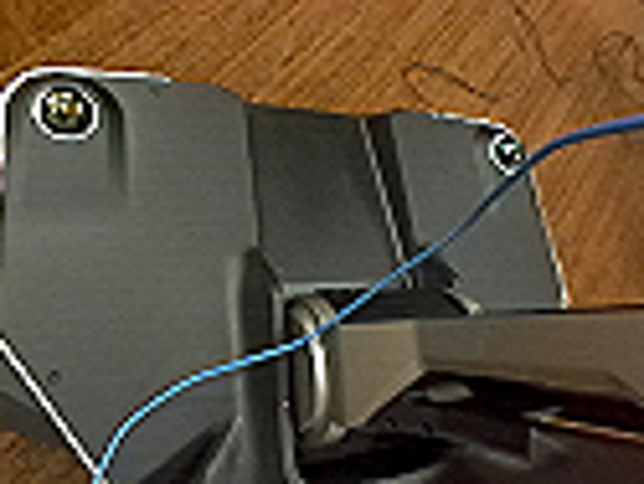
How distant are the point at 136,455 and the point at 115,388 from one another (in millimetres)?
55

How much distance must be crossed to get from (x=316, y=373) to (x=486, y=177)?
0.403m

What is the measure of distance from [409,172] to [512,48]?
78.0 centimetres

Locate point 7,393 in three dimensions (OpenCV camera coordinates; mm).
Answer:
(-248, 120, 361)

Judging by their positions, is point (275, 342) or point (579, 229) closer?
point (275, 342)

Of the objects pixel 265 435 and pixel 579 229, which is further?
pixel 579 229

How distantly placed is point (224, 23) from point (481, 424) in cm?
79.4

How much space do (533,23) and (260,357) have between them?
3.992ft

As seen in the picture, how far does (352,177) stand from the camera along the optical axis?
58.9 centimetres

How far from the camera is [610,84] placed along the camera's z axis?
4.319 ft

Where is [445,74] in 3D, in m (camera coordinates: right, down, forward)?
(0.273, -0.372, 1.044)

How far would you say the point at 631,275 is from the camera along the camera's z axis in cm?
120.3

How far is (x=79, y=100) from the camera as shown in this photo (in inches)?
16.50

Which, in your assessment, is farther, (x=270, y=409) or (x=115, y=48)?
(x=115, y=48)

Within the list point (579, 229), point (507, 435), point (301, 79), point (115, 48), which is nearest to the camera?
point (507, 435)

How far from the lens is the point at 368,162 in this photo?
610 millimetres

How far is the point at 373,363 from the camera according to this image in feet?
1.081

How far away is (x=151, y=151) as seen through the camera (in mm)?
447

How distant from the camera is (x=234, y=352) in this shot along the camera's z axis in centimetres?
41.3

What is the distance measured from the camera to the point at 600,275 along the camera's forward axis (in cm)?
115.4

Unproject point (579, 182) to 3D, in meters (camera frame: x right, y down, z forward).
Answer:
(0.639, -0.148, 1.180)

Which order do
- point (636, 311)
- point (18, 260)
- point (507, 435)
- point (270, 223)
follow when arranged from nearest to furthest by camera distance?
point (636, 311) → point (507, 435) → point (18, 260) → point (270, 223)

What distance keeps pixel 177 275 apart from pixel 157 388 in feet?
0.324
